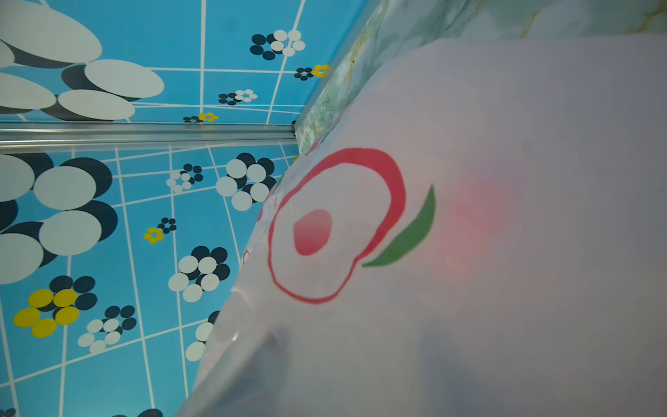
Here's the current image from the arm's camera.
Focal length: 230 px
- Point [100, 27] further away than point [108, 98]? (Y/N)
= N
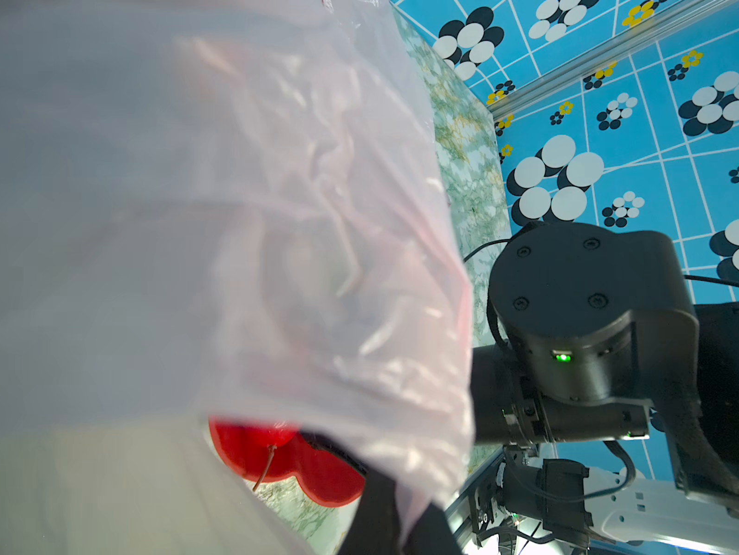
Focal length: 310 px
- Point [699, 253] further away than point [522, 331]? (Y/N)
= Y
